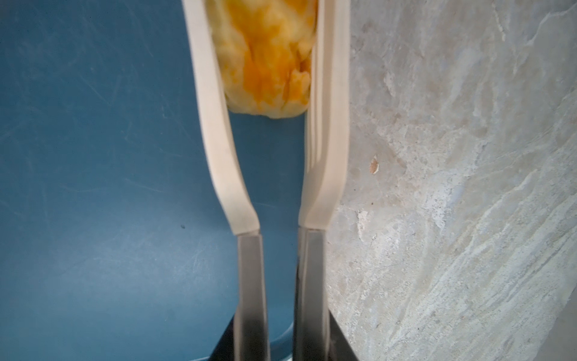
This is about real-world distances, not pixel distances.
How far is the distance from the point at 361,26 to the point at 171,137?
4.99 inches

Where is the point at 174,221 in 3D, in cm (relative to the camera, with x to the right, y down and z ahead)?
(-6.0, 1.4, 11.8)

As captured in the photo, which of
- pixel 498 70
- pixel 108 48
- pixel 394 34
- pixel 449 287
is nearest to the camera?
pixel 108 48

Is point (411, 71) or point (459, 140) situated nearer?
point (411, 71)

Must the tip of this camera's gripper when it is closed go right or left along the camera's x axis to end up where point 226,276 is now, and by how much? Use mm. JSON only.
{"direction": "left", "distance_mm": 33}

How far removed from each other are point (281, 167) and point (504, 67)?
184 millimetres

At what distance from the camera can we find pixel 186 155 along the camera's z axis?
0.11 metres

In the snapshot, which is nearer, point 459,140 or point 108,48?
point 108,48

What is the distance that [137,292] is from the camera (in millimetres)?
124

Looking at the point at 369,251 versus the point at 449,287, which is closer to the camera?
the point at 369,251

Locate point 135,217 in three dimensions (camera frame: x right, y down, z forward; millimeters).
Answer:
(-79, 11, 112)

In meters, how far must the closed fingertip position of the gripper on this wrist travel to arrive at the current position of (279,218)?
0.05

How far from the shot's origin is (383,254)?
0.17 metres

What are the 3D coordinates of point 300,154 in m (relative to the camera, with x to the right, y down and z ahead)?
(0.014, -0.023, 0.127)

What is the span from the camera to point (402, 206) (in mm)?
162

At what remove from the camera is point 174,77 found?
101 mm

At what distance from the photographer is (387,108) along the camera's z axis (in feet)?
0.46

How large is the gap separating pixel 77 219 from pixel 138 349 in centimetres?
8.9

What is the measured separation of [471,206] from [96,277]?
0.28 metres

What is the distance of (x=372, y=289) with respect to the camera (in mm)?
176

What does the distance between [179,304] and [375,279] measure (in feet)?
0.51

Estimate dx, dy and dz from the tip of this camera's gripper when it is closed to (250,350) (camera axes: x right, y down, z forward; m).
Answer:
(-0.007, -0.005, -0.031)

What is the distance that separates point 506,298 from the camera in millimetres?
225

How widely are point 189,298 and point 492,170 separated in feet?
0.85

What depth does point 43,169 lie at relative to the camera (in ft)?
0.32

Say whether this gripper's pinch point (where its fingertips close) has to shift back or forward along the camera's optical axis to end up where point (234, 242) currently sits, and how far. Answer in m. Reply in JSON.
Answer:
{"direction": "forward", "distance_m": 0.036}

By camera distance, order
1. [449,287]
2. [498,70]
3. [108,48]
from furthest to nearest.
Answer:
[449,287] > [498,70] > [108,48]
